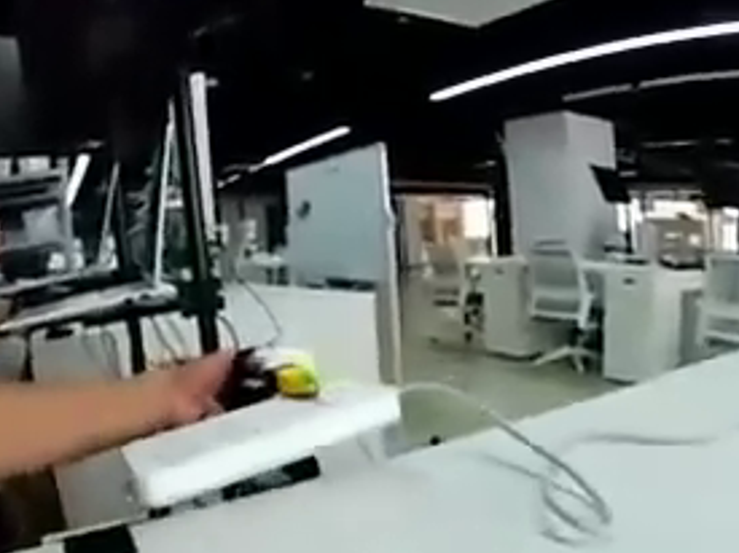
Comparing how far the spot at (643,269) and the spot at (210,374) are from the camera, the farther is the spot at (643,269).
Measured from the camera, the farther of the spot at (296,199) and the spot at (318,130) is the spot at (318,130).
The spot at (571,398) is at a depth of 3.16 m.
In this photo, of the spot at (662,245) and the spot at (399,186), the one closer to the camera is the spot at (662,245).
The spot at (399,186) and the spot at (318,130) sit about 0.95 m from each other.
